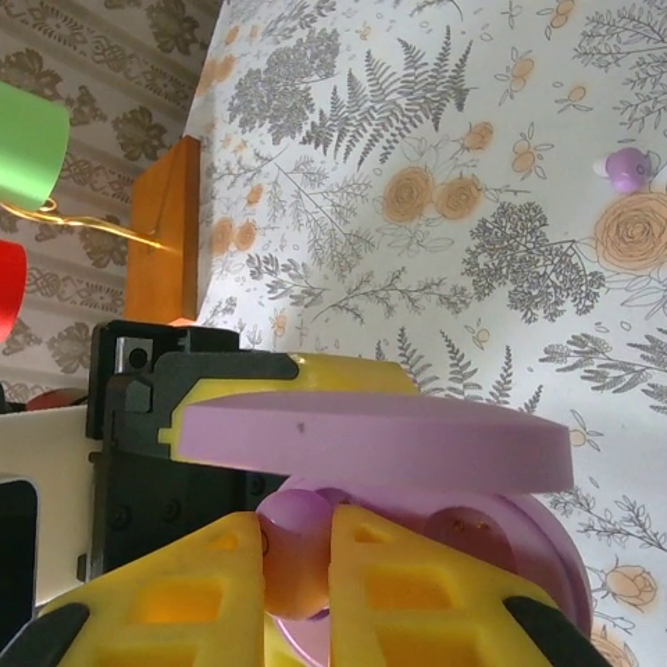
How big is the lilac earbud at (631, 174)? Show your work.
Actual size ≈ 2.2 cm
Opposite edges: (619, 149), (639, 189)
Size in pixels = √((639 - 619)² + (189 - 149)²) = 45 px
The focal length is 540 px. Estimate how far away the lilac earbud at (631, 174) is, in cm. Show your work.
Distance = focal length × actual size / size in pixels = 540 × 2.2 / 45 = 26.4 cm
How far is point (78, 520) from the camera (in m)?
0.15
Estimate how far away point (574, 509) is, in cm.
25.6
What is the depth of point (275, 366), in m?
0.12
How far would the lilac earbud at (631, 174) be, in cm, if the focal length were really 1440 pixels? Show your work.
Distance = focal length × actual size / size in pixels = 1440 × 2.2 / 45 = 70.4 cm
